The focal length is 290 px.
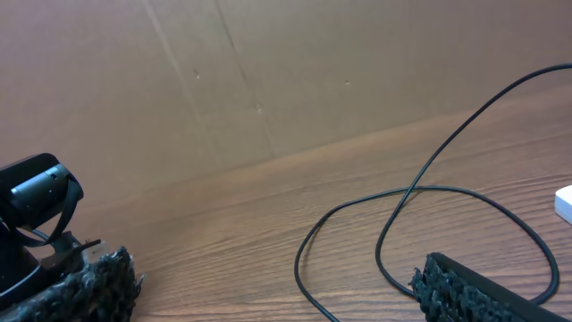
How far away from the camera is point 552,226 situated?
28.3 centimetres

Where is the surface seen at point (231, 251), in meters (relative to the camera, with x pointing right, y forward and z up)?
(-0.075, 0.422, -0.134)

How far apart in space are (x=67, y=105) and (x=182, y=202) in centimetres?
38.3

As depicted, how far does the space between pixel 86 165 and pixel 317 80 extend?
0.647m

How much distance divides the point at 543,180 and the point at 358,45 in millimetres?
355

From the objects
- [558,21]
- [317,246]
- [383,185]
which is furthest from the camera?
[558,21]

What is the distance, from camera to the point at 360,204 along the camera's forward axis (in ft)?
1.361

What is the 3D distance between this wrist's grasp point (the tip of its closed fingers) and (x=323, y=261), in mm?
269

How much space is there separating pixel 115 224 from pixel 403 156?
621mm

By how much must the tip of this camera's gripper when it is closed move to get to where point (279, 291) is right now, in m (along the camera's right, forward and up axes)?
(-0.005, 0.235, -0.115)

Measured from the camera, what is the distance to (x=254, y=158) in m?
0.681

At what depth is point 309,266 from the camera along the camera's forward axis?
1.134 feet

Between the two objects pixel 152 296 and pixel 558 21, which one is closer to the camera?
pixel 152 296

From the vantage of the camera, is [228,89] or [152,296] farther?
[228,89]

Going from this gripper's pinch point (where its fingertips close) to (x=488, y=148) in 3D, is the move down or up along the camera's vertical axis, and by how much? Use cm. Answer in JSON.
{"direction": "up", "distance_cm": 5.1}

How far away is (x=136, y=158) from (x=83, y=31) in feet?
0.984

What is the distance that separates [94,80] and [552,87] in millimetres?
926

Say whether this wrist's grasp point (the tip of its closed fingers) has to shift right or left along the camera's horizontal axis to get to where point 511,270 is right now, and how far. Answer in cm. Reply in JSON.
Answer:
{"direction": "right", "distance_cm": 20.7}

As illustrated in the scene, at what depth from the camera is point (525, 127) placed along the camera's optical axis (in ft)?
1.445

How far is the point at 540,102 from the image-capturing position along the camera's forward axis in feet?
1.599

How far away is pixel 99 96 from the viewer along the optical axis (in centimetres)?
67.0

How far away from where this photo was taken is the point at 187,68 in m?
0.611

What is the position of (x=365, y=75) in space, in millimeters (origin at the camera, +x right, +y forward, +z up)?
(161, 564, 164)

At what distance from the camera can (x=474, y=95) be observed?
54.9 centimetres

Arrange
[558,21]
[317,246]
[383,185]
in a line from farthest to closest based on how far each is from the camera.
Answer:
[558,21], [383,185], [317,246]

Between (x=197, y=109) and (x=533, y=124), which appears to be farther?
(x=197, y=109)

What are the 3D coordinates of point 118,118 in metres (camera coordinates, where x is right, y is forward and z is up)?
(-0.394, 0.689, 0.098)
